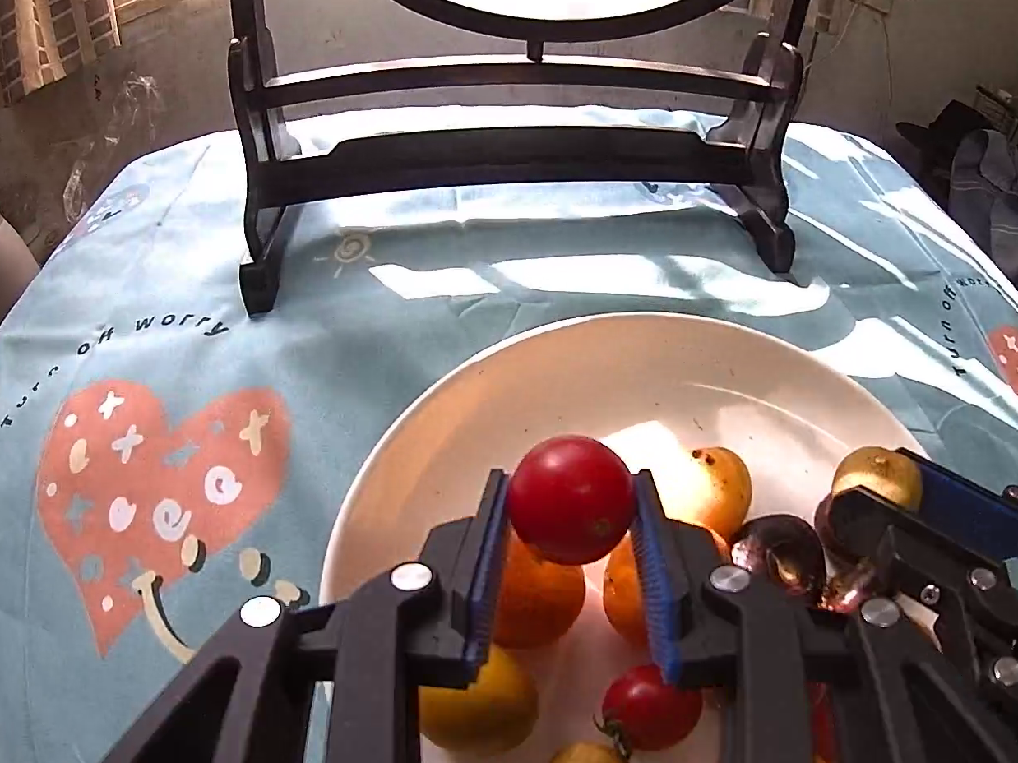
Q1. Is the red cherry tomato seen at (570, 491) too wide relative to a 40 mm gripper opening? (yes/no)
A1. No

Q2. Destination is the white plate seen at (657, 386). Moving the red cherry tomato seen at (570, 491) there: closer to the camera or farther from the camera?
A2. farther

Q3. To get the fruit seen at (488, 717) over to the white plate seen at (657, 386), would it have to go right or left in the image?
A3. right

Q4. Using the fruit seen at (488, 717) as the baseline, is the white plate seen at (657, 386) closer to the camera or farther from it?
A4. farther

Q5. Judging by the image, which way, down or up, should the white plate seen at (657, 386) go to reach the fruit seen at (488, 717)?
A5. down

